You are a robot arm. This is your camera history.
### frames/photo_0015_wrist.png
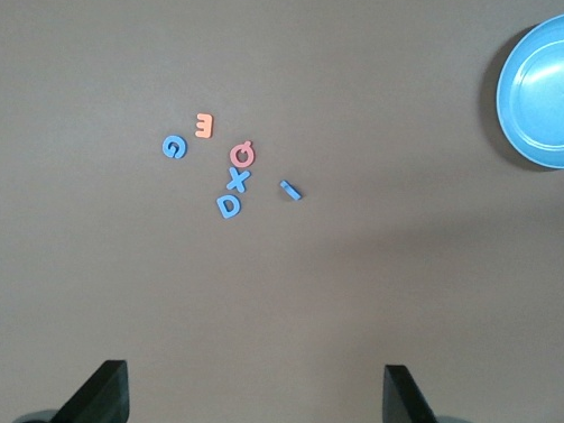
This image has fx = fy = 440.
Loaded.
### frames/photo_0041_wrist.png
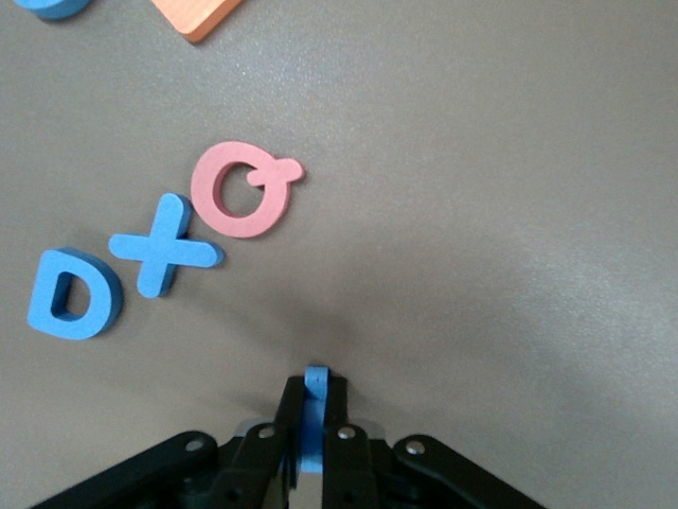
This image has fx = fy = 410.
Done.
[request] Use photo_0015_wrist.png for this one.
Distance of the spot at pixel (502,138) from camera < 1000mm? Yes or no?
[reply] Yes.
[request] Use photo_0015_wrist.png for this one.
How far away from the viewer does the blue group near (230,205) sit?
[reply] Depth: 628mm.
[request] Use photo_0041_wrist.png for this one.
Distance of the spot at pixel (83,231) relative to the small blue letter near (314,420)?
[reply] Just about 108mm.
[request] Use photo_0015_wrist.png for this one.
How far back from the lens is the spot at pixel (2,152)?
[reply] 625mm, roughly.
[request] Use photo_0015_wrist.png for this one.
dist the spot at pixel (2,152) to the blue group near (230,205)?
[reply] That's roughly 337mm.
